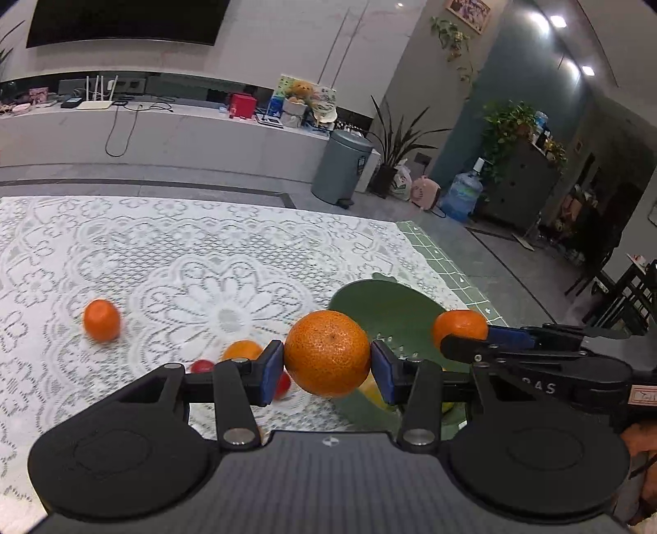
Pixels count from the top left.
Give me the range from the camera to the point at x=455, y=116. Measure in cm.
Looks like 215.1 centimetres.
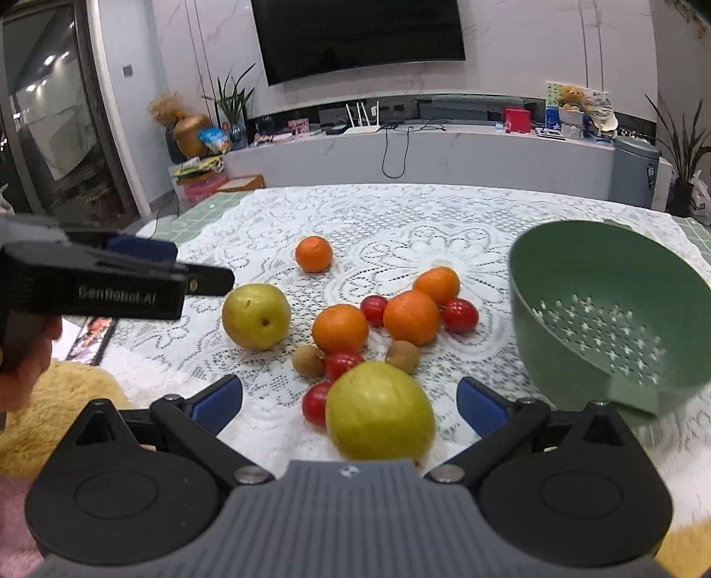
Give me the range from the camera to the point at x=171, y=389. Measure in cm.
Looks like 27.8 centimetres.
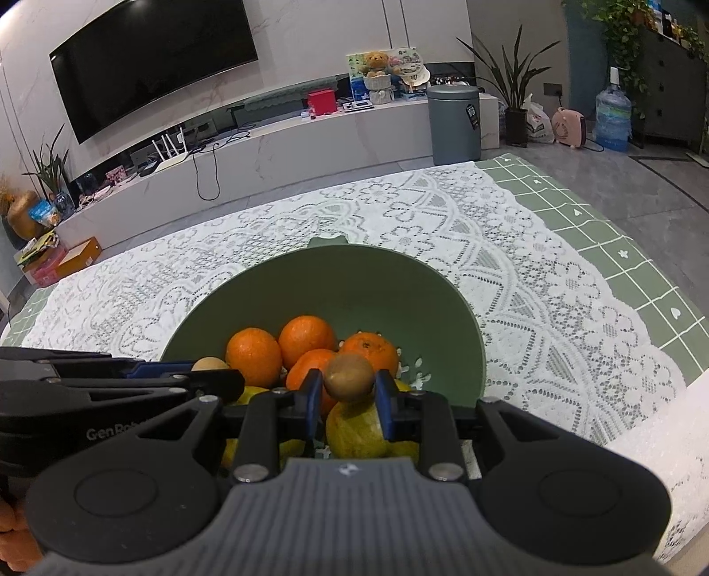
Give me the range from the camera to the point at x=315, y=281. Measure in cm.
Looks like 25.6 centimetres.
